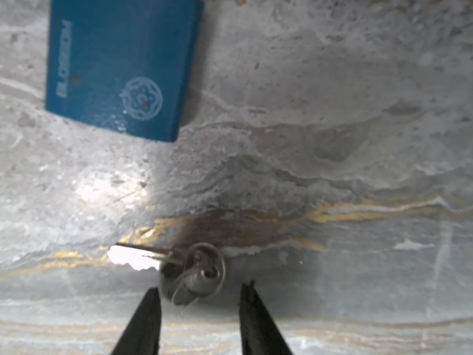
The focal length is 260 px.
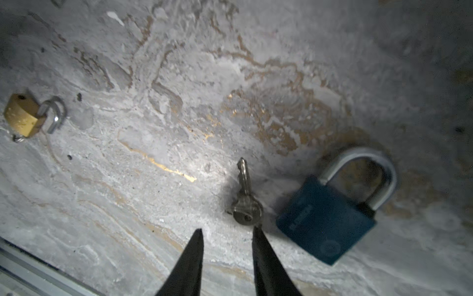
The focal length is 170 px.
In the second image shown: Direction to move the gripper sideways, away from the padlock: left.
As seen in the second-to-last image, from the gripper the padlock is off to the left.
